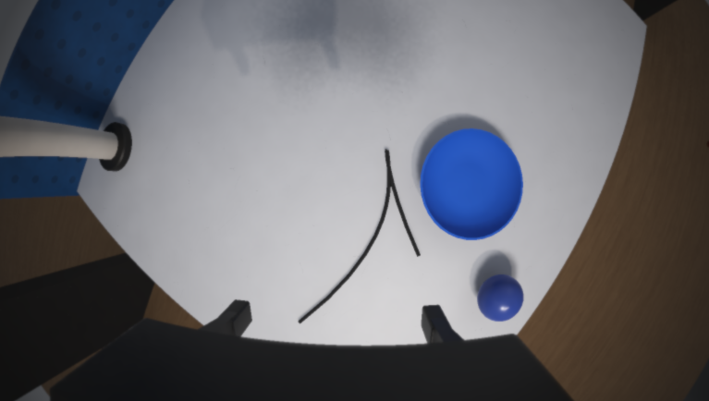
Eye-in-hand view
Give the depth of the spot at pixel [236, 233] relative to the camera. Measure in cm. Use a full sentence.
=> From where the picture was taken, the spot at pixel [236, 233] is about 40.4 centimetres away.
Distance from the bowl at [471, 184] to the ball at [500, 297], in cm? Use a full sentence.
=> The real-world distance between the ball at [500, 297] and the bowl at [471, 184] is approximately 15.8 centimetres.
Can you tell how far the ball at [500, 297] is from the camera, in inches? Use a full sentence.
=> The estimated depth of the ball at [500, 297] from the camera is 12.7 inches.
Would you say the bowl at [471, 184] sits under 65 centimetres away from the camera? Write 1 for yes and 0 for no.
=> 1
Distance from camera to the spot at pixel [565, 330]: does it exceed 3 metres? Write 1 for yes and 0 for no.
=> 0
